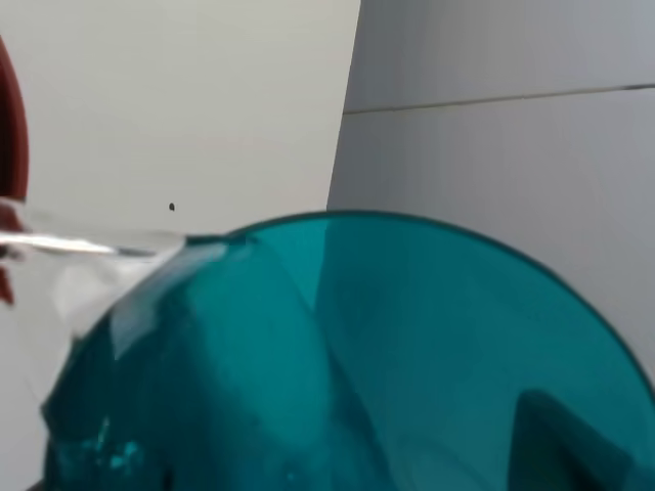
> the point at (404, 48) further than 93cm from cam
no
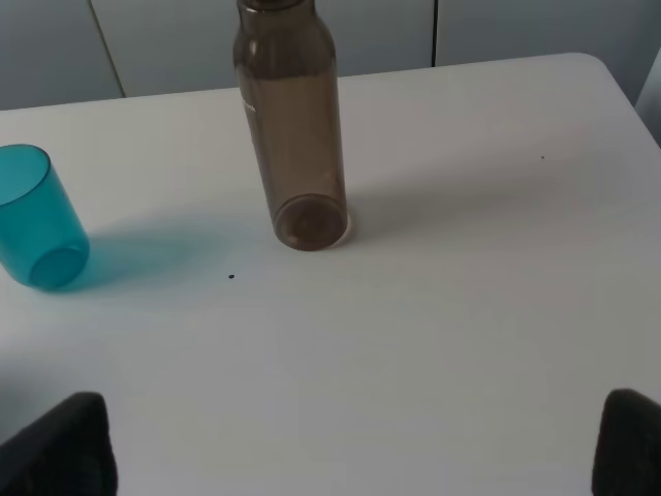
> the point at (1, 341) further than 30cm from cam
yes
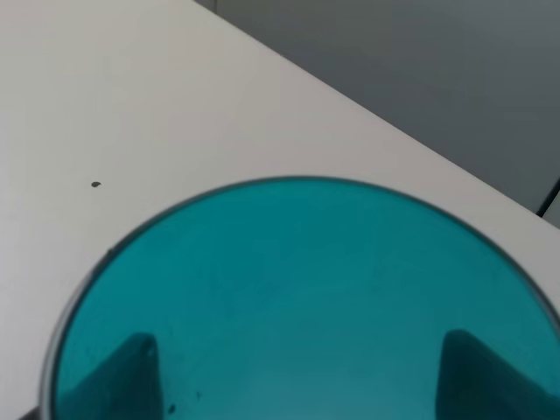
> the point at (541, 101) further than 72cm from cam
no
